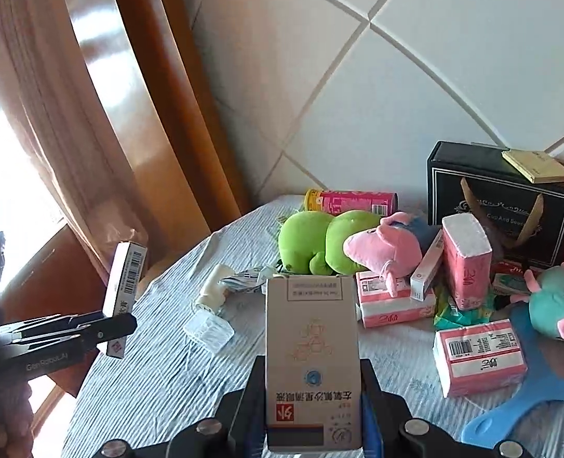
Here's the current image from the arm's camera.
How far does the surface at column 148, row 162 lie from the point of view of this shot? Measure in meters.

Approximately 0.970 m.

Please report the distance between the lens and the surface at column 151, row 194. Measure in meters.

Approximately 1.093 m.

Compare the depth of the surface at column 445, row 143 and the surface at column 412, row 171. Which is farther?

The surface at column 412, row 171.

How much farther from the viewer is the surface at column 251, row 49 than the surface at column 233, row 330? Measure in meters.

Approximately 0.152 m.

How far does the camera sit from the surface at column 350, row 73? Measure in meters.

Approximately 0.621 m.

Now find how far the surface at column 148, row 162 is from the surface at column 151, row 194. Measure in meters.

Approximately 0.159 m.

What is the distance between the surface at column 350, row 73 and the surface at column 412, row 171, measured point to point? Measure in meters.

Approximately 0.258 m.

